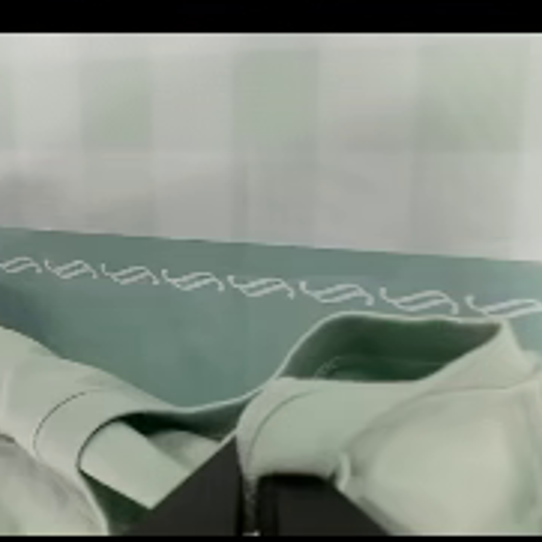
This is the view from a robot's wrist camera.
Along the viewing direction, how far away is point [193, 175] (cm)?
33.0 centimetres, roughly.

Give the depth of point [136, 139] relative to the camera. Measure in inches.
About 13.3 inches from the camera.

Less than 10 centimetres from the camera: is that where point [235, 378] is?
No

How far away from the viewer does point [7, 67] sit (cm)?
I'd estimate 35.9 centimetres.

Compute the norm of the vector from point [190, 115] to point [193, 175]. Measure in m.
Best guess: 0.027 metres.

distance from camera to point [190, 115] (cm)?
32.6 centimetres.

